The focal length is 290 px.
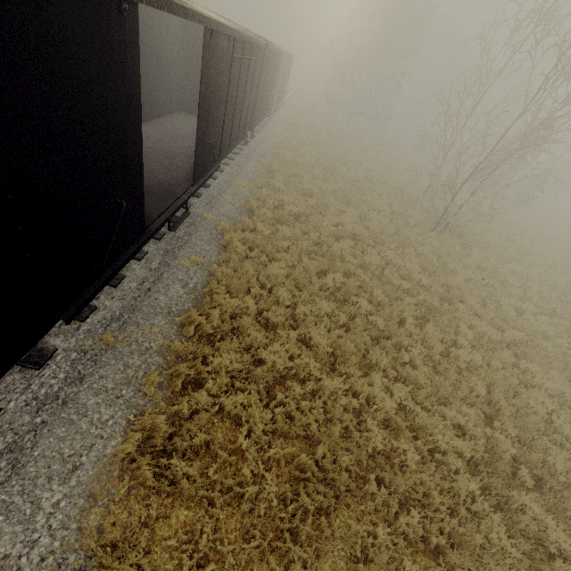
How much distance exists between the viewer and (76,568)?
325 centimetres

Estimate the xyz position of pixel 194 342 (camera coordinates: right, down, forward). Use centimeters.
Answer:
(-193, 121, 610)

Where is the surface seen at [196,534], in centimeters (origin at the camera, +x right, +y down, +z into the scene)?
(-117, 330, 378)

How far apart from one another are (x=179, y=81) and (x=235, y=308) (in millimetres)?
11908

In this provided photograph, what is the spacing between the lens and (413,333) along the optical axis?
8.32m

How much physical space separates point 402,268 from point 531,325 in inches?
175

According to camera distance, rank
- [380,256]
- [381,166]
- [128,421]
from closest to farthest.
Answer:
[128,421] → [380,256] → [381,166]

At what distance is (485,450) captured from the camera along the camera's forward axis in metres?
5.96

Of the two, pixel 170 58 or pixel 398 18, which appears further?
pixel 398 18

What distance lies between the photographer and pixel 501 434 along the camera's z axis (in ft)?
20.9

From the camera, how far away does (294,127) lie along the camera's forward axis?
26.6m

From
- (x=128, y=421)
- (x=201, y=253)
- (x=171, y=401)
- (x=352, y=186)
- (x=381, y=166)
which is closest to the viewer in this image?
(x=128, y=421)

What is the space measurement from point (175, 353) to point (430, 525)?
5275mm

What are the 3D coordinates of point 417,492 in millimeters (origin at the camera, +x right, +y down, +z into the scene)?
(2335, 3640, 5031)

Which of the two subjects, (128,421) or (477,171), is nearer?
(128,421)

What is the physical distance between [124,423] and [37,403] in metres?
1.20

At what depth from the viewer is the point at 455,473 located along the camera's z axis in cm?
559

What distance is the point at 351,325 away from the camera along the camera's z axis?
25.7ft

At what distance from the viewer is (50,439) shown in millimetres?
3896

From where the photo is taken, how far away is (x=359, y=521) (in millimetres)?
4617

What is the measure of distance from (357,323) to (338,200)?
29.0ft

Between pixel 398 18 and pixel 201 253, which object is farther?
pixel 398 18

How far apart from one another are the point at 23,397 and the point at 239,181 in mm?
10812
